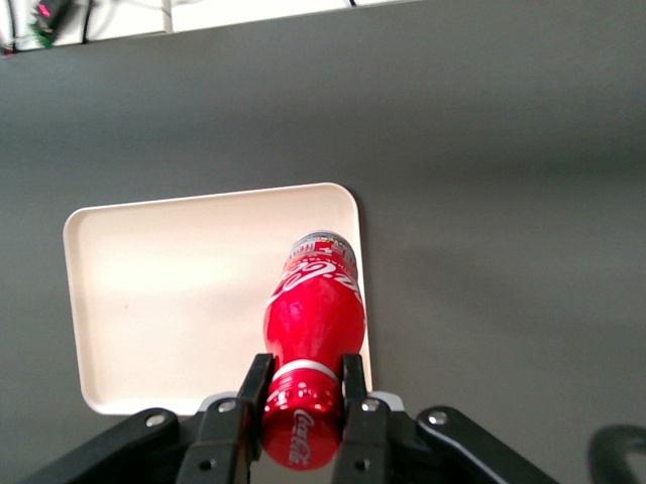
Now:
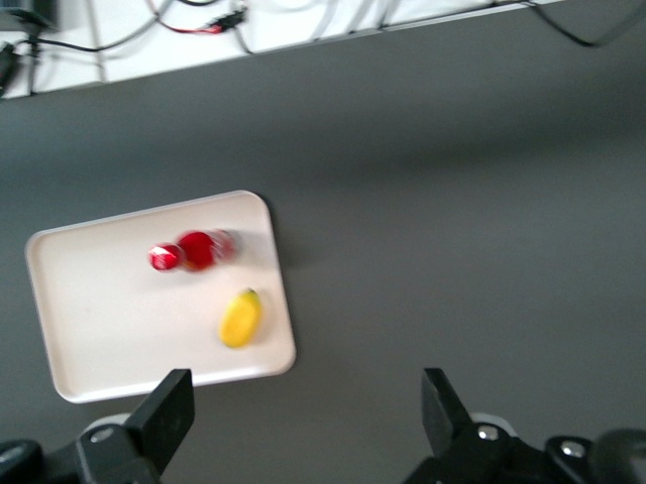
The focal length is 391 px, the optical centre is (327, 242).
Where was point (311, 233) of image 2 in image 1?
[410, 244]
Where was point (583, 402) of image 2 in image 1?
out of view
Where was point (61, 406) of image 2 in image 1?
[86, 413]
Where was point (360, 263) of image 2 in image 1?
[471, 289]
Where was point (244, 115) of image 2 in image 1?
[340, 85]
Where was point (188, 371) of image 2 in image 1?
on the gripper
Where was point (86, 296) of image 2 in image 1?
[126, 291]
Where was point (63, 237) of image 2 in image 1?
[106, 217]
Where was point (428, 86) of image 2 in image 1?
[593, 63]
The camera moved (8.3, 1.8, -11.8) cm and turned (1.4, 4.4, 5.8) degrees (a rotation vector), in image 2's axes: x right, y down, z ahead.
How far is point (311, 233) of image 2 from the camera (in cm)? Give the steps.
In image 1: (410, 244)
Lens distortion: small
Without the rotation = (410, 244) rotated by (-1.4, -4.4, -5.8) degrees = (379, 247)
Disparity in x = 379 - 311 = 68 px
Pixels from centre = 379 - 327 = 52 px
Depth = (focal length * move right - pixels from centre * move ahead) / disparity = (391 * 8.3 - 52 * (-11.8)) / 68 = (3245.3 - (-613.6)) / 68 = 3858.9 / 68 = 56.7 cm
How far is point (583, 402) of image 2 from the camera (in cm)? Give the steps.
In image 1: out of view, so can't triangulate
Depth by eye ~ 54.4 cm
